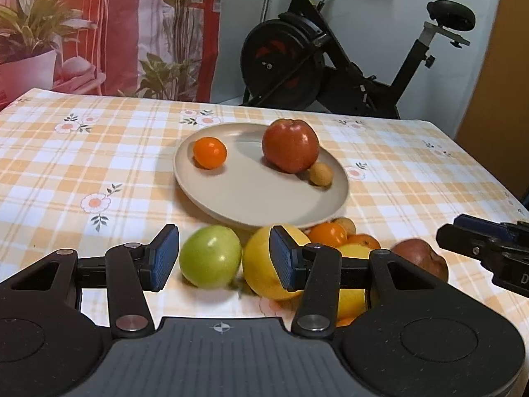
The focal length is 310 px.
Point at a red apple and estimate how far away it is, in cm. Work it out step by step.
Position in the image: (289, 144)
Endpoints: (267, 128), (315, 161)
Size in pixels = √((315 − 267)² + (161 − 128)²) = 58 px
True size ≈ 6.9 cm
Distance = focal length × true size ÷ size in pixels = 310 × 6.9 ÷ 58 = 36.9 cm
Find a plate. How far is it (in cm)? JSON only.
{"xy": [243, 193], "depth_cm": 32.7}
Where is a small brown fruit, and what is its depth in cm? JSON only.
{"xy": [321, 174], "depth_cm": 33.9}
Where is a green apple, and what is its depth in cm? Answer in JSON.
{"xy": [209, 258], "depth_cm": 20.9}
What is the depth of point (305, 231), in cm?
26.1
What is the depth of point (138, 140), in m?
0.40
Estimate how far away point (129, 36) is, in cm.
73.8
